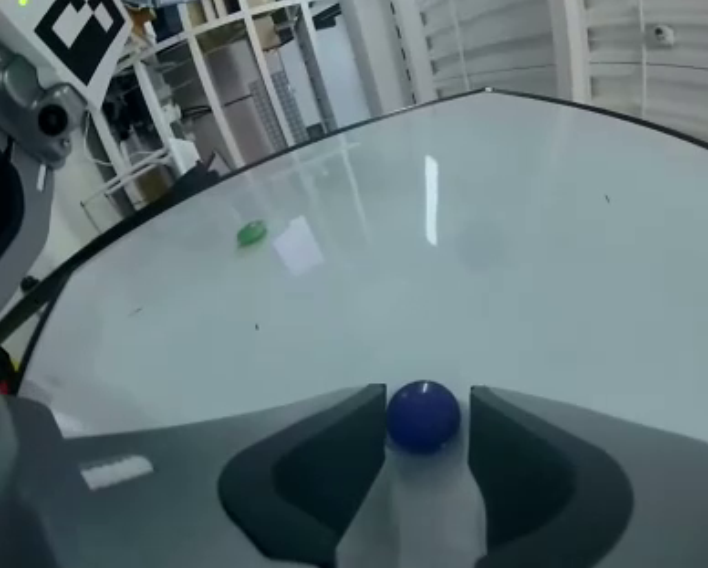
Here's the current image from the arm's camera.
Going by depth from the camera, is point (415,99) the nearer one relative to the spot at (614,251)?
no
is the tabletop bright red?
no, the tabletop is white.
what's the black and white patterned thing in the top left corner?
a printed square marker
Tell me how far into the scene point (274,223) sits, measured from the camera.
about 263 mm
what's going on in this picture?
a gripper is positioned around a small round blue object at a shiny table, with a small green item further back and shelves behind it.
